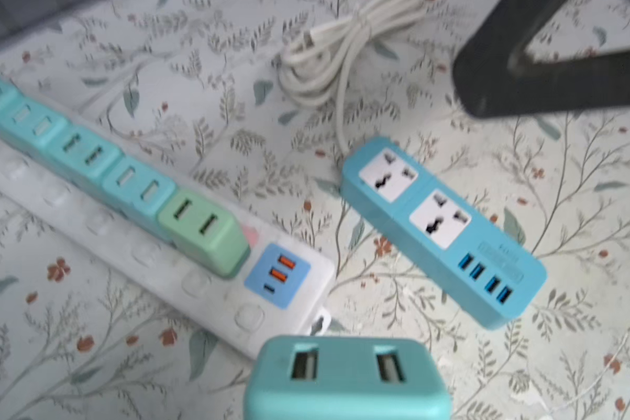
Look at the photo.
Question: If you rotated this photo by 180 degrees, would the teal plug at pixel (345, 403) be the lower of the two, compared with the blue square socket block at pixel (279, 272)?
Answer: no

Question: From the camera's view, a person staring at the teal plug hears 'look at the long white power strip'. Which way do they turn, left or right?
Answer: left

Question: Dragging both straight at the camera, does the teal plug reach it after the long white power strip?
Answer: no

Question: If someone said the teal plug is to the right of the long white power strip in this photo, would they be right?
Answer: yes

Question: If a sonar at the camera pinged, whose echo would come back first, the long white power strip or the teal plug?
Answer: the teal plug

